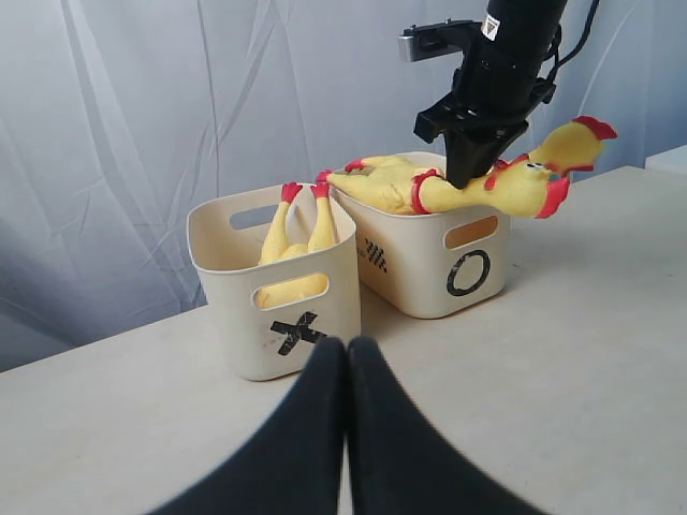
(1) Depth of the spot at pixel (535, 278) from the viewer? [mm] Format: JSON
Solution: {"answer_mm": 707}
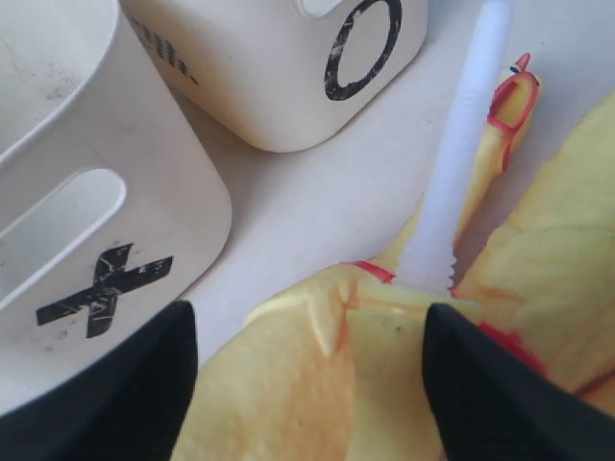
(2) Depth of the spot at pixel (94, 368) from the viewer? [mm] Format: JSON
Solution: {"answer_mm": 84}
